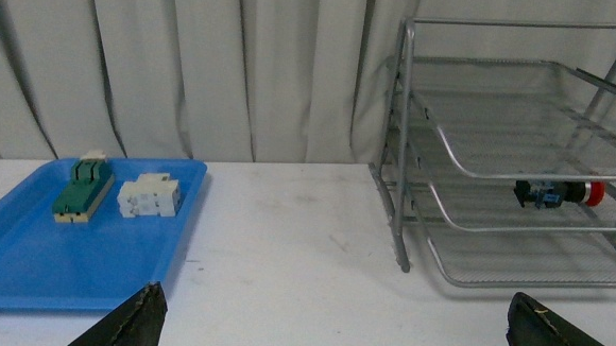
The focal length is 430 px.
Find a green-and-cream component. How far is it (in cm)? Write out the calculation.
Pixel: (83, 190)
Opposite edges: (69, 182), (102, 200)
Size in the image = √((102 − 69)² + (200 − 182)²) = 38 px
Physical size ≈ 5.5 cm
Distance = focal length × physical size ÷ size in the image = 430 × 5.5 ÷ 38 = 62.2 cm
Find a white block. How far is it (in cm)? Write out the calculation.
Pixel: (151, 196)
Opposite edges: (118, 196), (179, 194)
Size in the image = √((179 − 118)² + (196 − 194)²) = 61 px
Physical size ≈ 8.4 cm
Distance = focal length × physical size ÷ size in the image = 430 × 8.4 ÷ 61 = 59.2 cm
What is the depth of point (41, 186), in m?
0.653
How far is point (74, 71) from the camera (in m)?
0.649
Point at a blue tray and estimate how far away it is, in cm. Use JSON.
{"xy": [16, 258], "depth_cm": 52.3}
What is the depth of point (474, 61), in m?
0.623
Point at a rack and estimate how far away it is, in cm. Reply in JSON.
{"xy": [408, 151], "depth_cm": 52.6}
